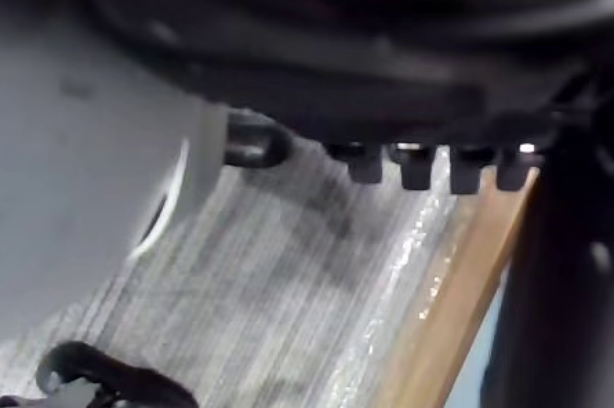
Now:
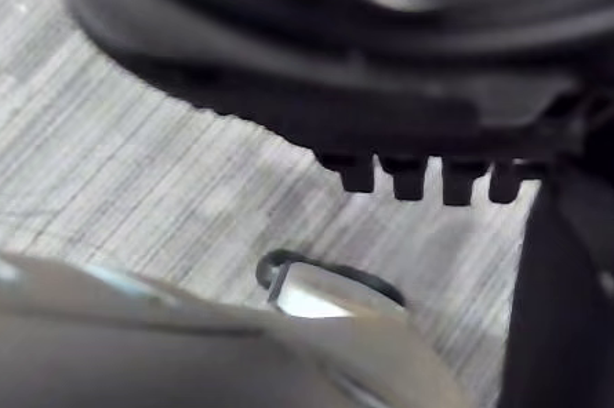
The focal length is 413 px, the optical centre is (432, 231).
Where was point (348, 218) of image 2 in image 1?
hidden
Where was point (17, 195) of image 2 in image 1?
out of view
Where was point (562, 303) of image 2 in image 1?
on the gripper
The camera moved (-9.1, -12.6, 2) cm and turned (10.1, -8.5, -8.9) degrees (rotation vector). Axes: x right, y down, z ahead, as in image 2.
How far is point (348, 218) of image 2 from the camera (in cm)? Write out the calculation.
Same point in image 1: hidden, so can't triangulate
Depth by eye ≈ 56.9 cm
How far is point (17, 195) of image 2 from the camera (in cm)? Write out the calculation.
Same point in image 1: out of view, so can't triangulate
Depth by eye ≈ 51.2 cm
